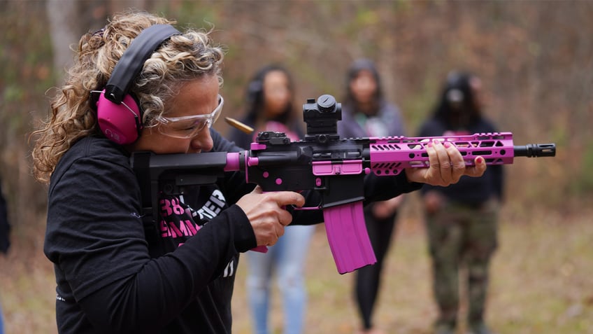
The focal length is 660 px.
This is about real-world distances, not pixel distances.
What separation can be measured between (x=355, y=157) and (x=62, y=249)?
1055 mm

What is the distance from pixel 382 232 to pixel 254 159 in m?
3.58

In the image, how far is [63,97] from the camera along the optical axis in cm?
220

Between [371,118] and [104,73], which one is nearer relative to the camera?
[104,73]

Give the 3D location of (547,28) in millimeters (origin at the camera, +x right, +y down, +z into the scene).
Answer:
(5316, -2936, 13891)

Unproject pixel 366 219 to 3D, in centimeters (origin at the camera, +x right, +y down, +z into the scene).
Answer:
(60, 45, 561)

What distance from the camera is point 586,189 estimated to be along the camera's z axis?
12.6 meters

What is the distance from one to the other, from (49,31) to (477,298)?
635cm

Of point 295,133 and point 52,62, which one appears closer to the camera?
point 295,133

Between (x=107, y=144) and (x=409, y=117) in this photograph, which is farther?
(x=409, y=117)

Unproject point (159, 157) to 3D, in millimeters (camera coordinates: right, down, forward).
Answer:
(-457, -33, 2191)

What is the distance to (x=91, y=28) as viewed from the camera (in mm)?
7789

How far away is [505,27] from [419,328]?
8.97m

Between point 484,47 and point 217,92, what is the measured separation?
1236 cm

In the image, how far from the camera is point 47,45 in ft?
28.4

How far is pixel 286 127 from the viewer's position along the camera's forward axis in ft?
18.0

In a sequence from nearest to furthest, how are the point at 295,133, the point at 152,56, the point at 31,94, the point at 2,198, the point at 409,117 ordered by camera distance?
the point at 152,56 → the point at 2,198 → the point at 295,133 → the point at 31,94 → the point at 409,117

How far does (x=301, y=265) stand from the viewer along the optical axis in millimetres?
5312

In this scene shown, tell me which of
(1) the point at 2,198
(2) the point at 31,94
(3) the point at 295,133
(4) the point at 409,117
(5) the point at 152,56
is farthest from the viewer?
(4) the point at 409,117

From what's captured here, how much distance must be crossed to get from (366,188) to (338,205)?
0.65 ft

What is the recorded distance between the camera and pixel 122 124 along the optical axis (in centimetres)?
204

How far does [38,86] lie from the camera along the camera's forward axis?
8297mm

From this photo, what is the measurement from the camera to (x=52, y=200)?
1.97 meters
